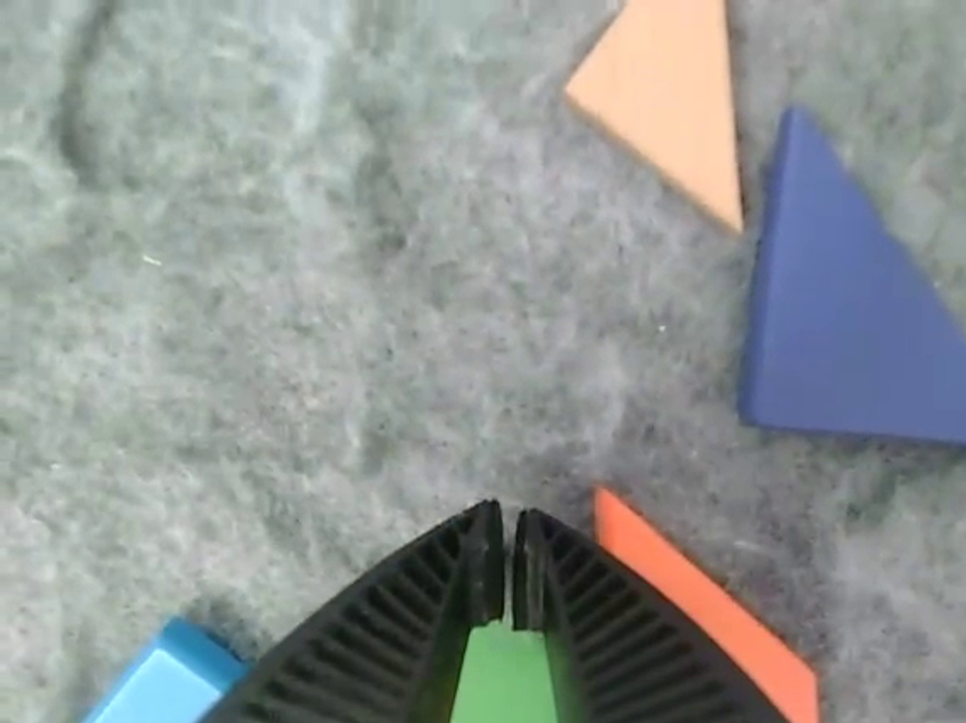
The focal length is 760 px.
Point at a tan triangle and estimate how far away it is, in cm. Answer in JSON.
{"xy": [666, 94], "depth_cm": 11.3}
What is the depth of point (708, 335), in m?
0.13
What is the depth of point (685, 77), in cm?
11.2
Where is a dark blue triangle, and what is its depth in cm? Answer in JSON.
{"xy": [849, 314], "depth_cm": 11.9}
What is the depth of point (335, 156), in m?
0.12
